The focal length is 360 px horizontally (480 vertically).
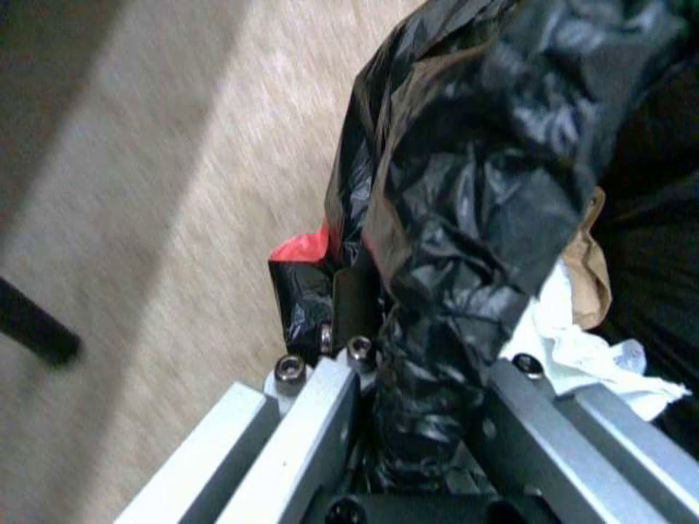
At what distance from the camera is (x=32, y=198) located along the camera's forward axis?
15.16 inches

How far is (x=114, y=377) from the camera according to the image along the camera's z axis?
32.6 cm

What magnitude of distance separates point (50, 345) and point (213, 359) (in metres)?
0.13

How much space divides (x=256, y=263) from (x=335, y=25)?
31.7 cm

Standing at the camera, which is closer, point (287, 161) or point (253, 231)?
point (253, 231)

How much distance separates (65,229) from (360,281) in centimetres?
40.0

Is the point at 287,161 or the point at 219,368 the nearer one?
the point at 219,368

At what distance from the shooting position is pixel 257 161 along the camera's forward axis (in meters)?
0.43

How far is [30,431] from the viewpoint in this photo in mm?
303

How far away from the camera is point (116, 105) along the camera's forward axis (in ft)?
1.45

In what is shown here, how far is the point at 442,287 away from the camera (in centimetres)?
6.9

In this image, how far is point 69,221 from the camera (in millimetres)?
379

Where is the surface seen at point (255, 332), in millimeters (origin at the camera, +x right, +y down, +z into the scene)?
(-93, 54, 353)

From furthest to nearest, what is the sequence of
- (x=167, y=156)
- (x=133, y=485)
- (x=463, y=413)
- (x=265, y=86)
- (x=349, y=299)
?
(x=265, y=86) → (x=167, y=156) → (x=133, y=485) → (x=349, y=299) → (x=463, y=413)

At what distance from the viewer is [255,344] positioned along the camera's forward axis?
349 mm

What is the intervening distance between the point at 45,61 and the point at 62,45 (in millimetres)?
28

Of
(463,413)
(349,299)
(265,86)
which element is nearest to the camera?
(463,413)

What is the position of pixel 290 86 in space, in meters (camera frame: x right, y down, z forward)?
(-0.078, -0.175, 0.475)

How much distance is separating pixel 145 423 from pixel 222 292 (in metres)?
0.11

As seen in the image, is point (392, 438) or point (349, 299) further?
point (349, 299)

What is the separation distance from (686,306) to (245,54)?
502mm

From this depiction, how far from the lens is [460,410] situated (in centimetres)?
7.5

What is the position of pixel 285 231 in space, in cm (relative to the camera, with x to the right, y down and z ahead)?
(-7.0, -2.4, 39.5)
